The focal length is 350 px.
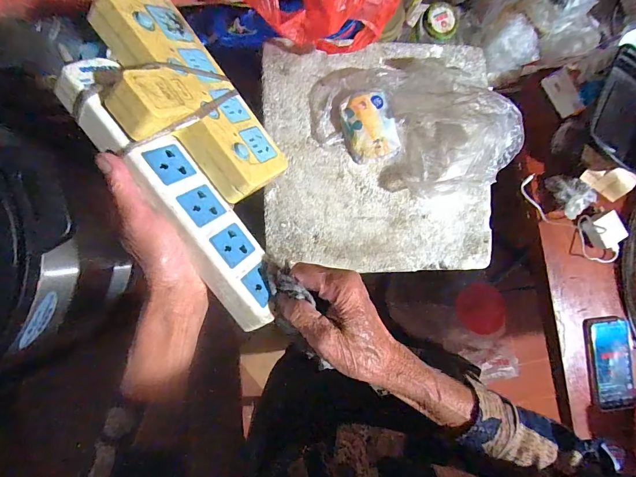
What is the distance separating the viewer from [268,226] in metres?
0.414

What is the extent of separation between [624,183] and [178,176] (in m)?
0.745

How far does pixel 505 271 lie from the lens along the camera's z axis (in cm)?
95.7

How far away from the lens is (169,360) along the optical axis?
0.280 metres

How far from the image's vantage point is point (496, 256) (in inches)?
38.25

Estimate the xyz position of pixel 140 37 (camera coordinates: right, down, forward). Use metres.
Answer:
(-0.138, -0.156, 0.274)

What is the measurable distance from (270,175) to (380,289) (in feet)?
2.663

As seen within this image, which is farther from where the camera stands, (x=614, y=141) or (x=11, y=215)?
(x=614, y=141)

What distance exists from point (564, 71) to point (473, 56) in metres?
0.329

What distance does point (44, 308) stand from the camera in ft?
0.984

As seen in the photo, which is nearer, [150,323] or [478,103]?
[150,323]

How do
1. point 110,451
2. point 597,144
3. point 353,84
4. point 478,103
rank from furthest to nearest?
point 597,144, point 353,84, point 478,103, point 110,451

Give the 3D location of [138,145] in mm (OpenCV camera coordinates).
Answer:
(-135, -70, 265)

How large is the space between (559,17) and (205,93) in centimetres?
69.1

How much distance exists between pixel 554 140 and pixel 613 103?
117 millimetres

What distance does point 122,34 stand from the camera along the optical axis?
0.899 ft

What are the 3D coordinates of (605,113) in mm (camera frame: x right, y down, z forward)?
(530, -230, 648)

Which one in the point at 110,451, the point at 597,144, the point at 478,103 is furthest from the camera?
the point at 597,144

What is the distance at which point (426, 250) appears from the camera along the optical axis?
436 millimetres

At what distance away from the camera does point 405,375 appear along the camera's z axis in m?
0.280

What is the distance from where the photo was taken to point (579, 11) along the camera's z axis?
24.98 inches

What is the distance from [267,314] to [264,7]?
10.92 inches

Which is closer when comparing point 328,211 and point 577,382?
point 328,211
